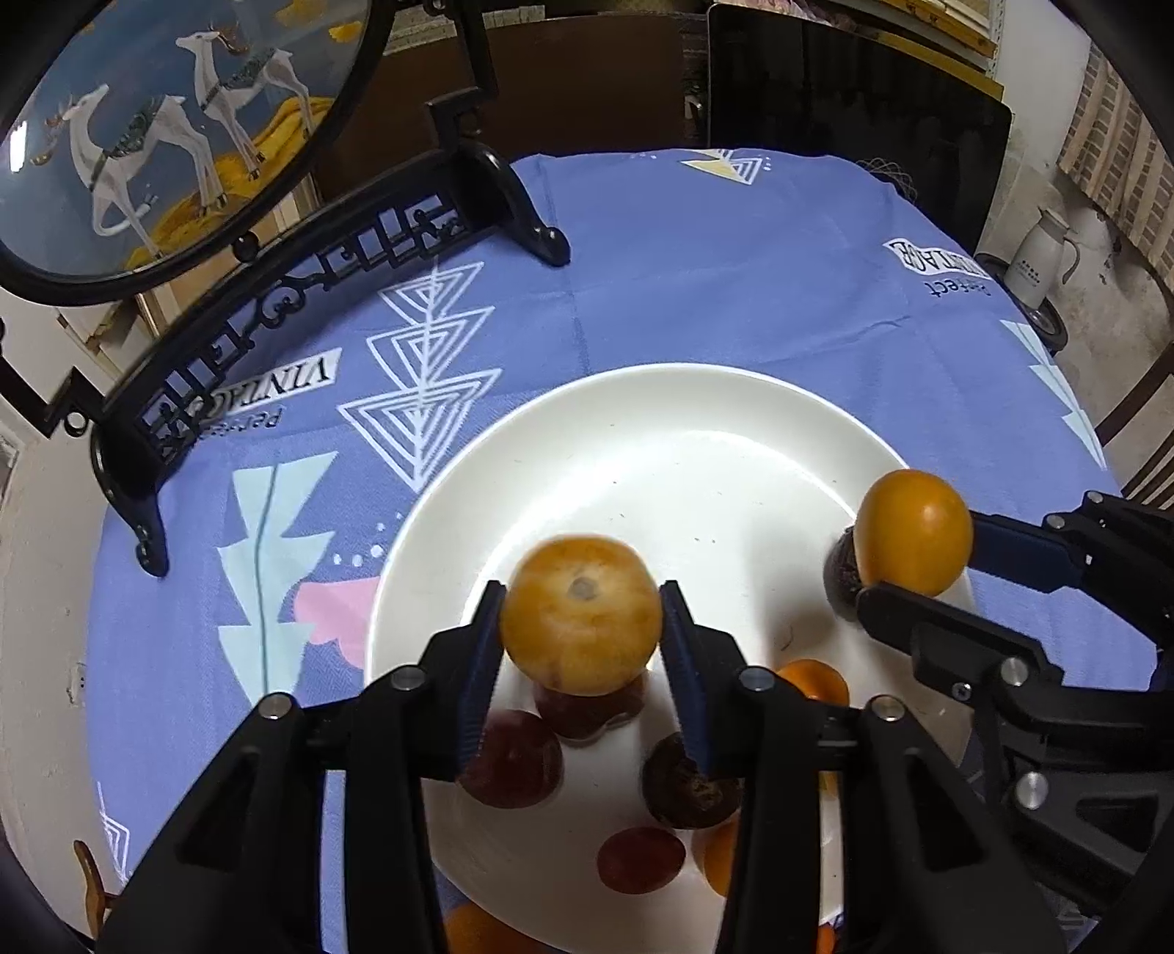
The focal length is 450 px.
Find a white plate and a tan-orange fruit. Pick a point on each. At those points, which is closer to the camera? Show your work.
White plate: pixel (661, 441), depth ≈ 20.7 cm
Tan-orange fruit: pixel (580, 613), depth ≈ 9.5 cm
Depths: 9.5 < 20.7
Closer to the camera: tan-orange fruit
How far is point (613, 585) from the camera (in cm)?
10.1
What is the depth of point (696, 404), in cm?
20.3
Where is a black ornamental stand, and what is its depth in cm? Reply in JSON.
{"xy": [307, 281], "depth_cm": 24.9}
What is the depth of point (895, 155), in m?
0.685
